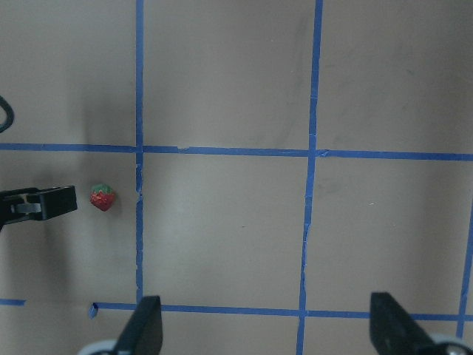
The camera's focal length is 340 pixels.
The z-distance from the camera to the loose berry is 47 cm.
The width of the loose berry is 4 cm.
